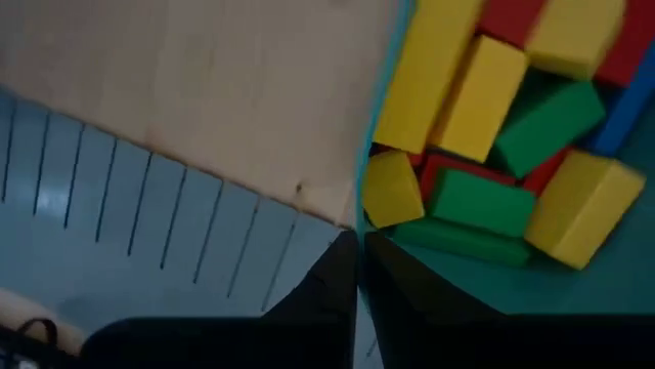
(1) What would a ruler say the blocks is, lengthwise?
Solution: It's about 6.6 cm long.
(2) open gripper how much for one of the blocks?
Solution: 3.6 cm wide.
